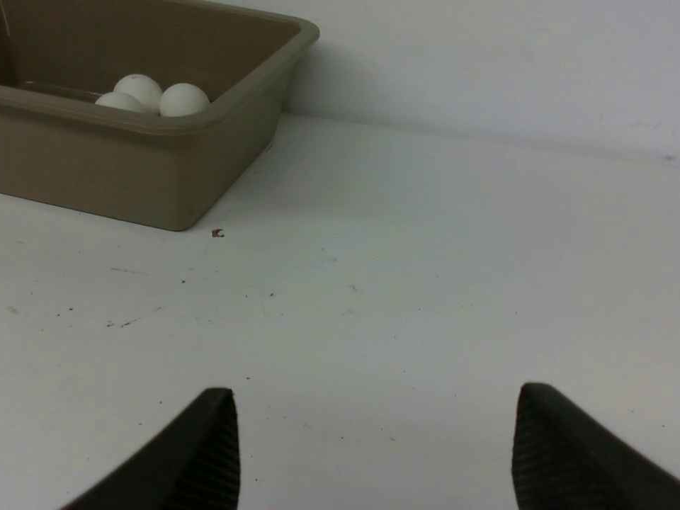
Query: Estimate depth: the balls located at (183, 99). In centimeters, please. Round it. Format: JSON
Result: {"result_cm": 52}
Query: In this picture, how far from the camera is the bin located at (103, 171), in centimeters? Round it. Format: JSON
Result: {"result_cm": 40}
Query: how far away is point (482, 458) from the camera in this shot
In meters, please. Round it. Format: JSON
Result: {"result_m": 0.29}
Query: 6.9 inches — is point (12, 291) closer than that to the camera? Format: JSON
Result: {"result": false}
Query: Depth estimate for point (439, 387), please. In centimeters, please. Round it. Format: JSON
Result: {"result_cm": 33}
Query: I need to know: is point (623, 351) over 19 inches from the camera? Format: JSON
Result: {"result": false}
